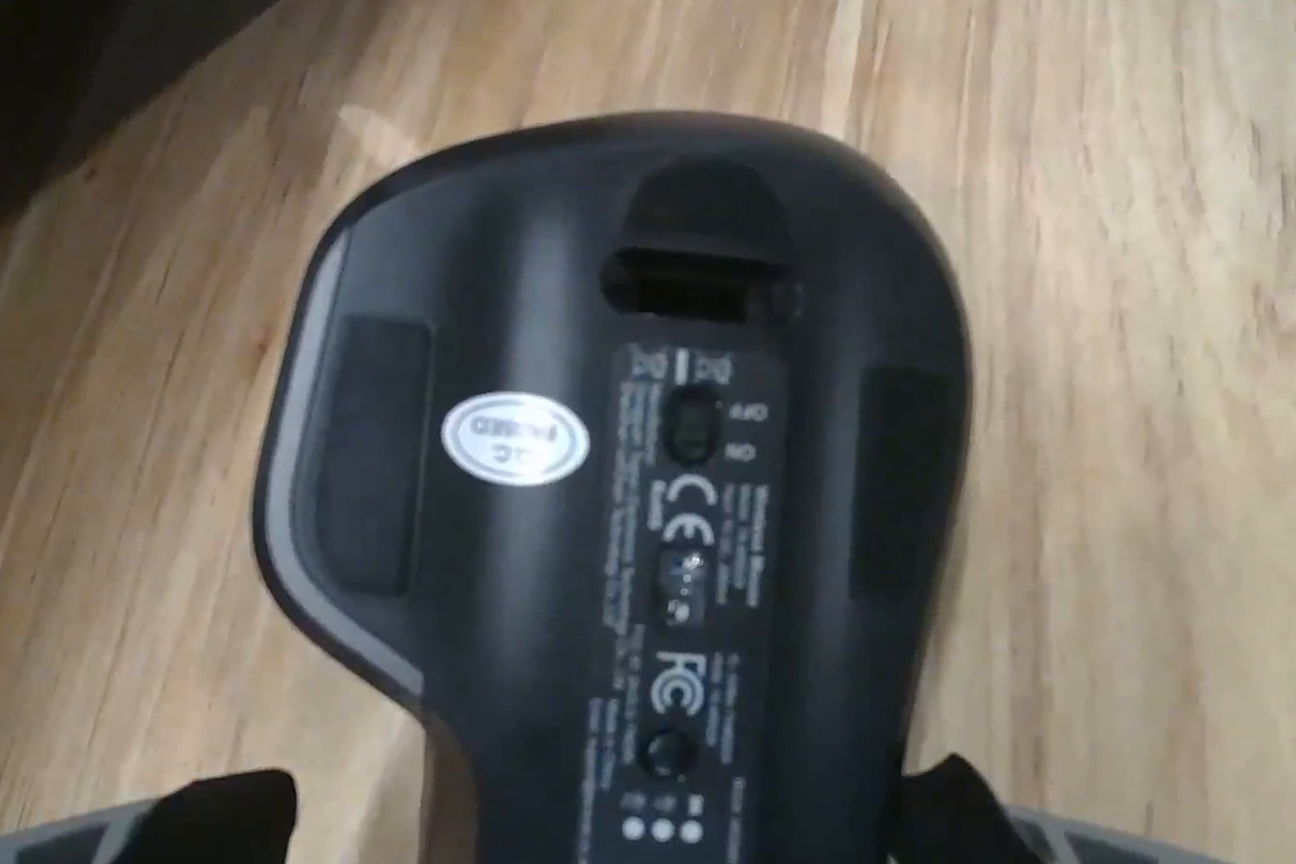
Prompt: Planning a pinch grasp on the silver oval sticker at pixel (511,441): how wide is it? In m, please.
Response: 0.01 m.

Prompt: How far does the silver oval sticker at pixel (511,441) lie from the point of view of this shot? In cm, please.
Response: 10 cm.

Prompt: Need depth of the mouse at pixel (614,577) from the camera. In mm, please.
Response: 101 mm.

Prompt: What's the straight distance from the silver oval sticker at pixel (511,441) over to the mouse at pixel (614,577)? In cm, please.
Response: 2 cm.

